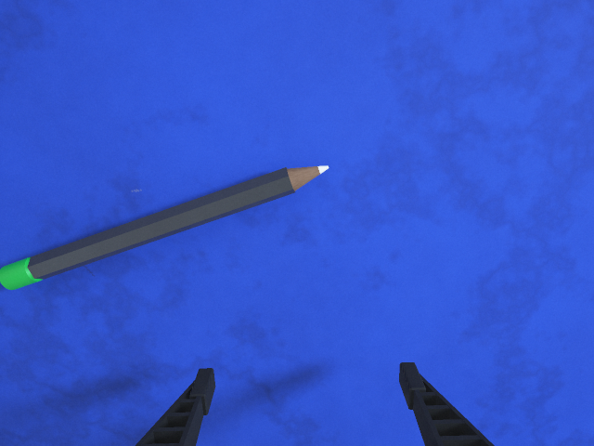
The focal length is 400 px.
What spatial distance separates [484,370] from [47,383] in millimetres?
198

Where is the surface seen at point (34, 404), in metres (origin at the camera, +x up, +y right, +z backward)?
(-0.084, -0.121, -0.186)

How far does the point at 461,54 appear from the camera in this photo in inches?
5.53

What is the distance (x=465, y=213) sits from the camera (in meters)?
0.16

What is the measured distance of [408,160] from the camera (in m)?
0.15

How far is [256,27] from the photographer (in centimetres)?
13.7

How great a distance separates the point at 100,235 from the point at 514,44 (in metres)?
0.17

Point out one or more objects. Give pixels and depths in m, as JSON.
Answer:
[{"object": "pencil", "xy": [158, 226], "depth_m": 0.149}]

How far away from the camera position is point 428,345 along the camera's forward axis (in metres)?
0.18

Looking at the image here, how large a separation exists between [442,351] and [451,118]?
101 mm

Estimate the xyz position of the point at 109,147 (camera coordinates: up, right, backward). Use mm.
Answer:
(28, -70, -149)

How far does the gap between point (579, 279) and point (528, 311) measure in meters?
0.02

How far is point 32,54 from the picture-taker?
13.9 centimetres

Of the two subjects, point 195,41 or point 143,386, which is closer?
point 195,41

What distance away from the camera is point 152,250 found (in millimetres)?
162

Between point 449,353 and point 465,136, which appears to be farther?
point 449,353

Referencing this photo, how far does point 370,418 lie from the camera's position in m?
0.19

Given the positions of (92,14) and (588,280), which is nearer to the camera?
(92,14)
